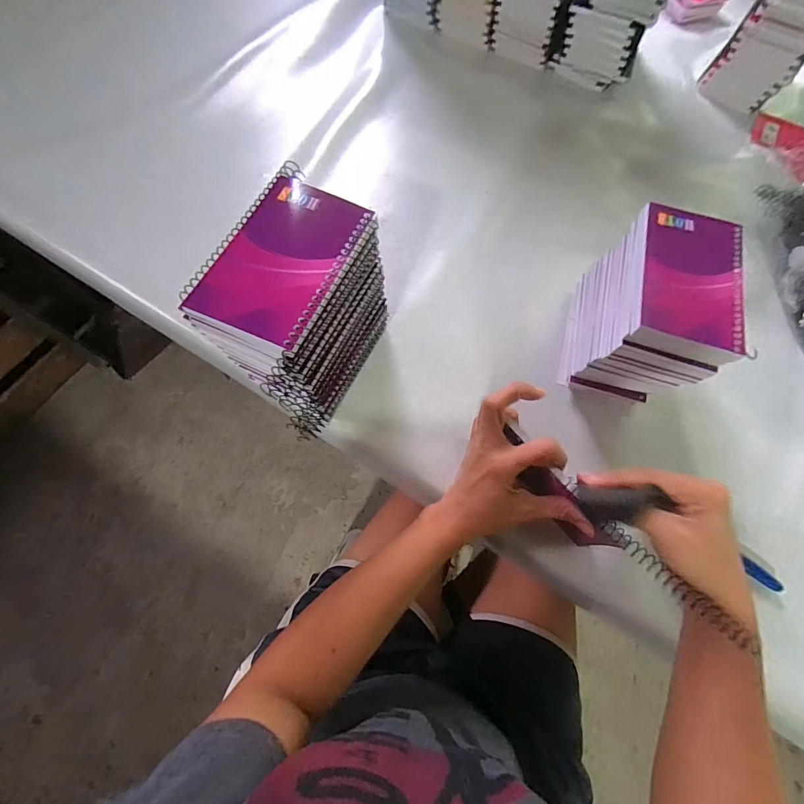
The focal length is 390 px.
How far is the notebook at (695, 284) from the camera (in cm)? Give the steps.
Opposite edges: (688, 212), (688, 357)
Real size ≈ 11.7 cm
Apparent size = 357 - 212 = 145 px
Distance = focal length × real size / apparent size = 390 × 11.7 / 145 = 31.5 cm
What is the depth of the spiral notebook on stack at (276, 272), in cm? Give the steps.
Opposite edges: (329, 193), (237, 340)
Real size ≈ 12.1 cm
Apparent size = √((329 - 237)² + (340 - 193)²) = 173 px
Distance = focal length × real size / apparent size = 390 × 12.1 / 173 = 27.3 cm
